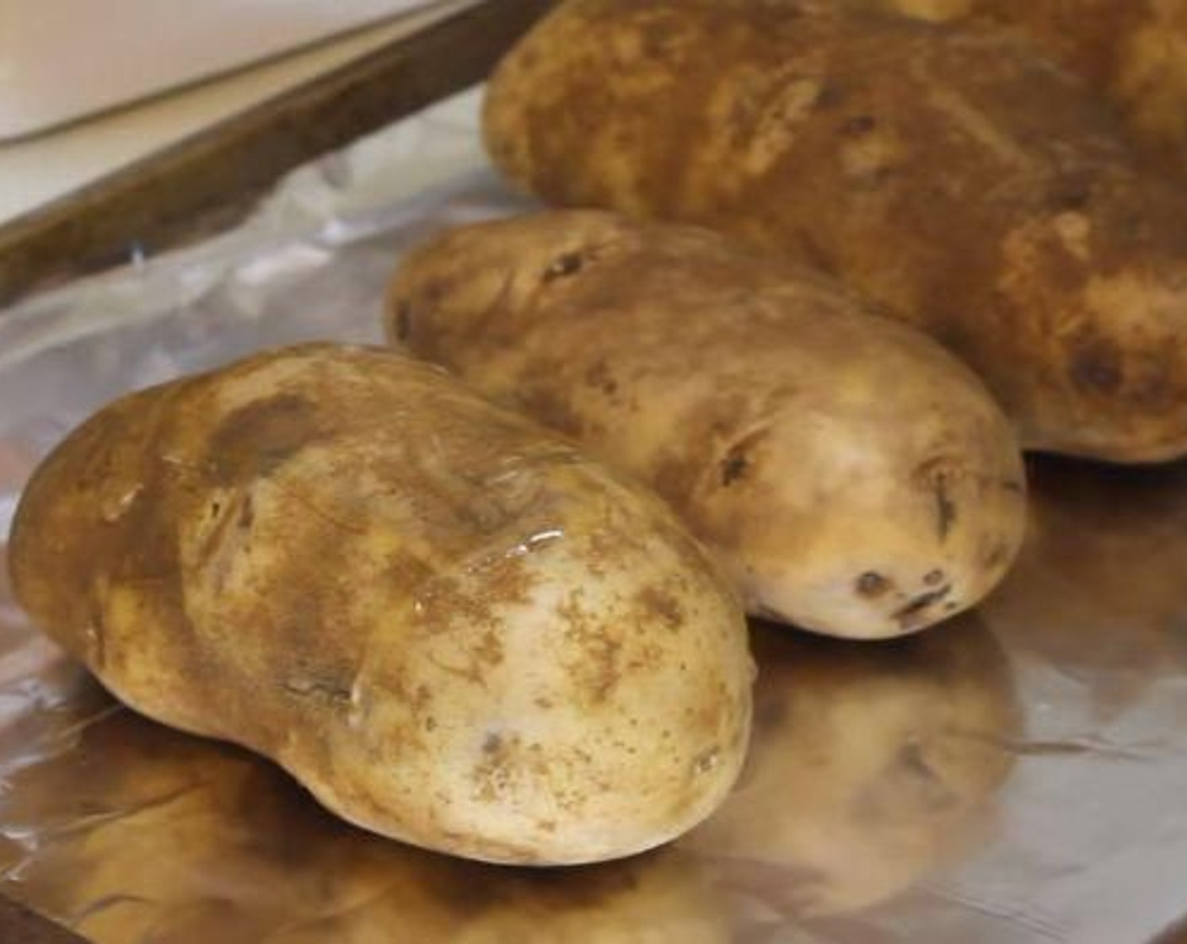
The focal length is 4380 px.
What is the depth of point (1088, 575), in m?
0.730
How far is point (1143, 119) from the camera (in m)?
0.817
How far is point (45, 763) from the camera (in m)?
0.676
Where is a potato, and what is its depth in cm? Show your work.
Location: (396, 606)
Edge pixels: (40, 469), (741, 742)
Apparent size = sqrt((741 - 40)**2 + (742 - 469)**2) = 752 px
Actual size ~ 11.0 cm
Depth = focal length * actual size / apparent size = 4380 * 11.0 / 752 = 64.1 cm
